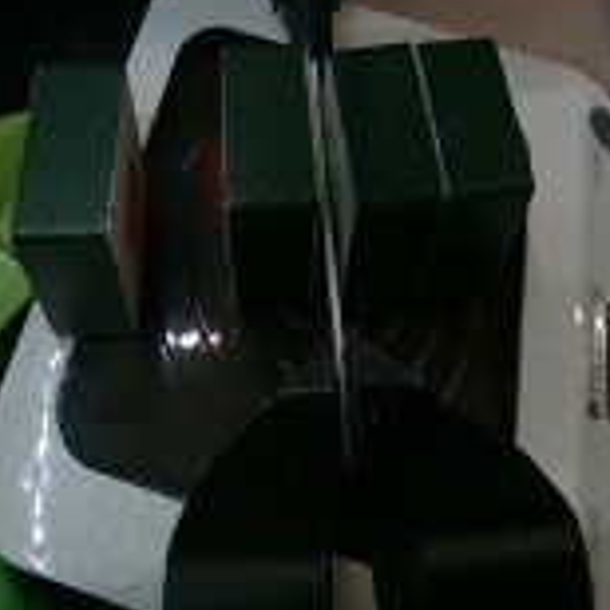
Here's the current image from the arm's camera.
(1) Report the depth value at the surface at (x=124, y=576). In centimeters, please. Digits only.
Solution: 13.6
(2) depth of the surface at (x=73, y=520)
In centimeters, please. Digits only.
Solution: 13.8
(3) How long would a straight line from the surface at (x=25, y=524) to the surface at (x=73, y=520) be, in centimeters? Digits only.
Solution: 1.0
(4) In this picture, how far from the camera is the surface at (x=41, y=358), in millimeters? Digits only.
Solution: 150
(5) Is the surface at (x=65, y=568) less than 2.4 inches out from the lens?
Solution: no
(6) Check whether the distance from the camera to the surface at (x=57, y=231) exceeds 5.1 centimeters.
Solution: yes
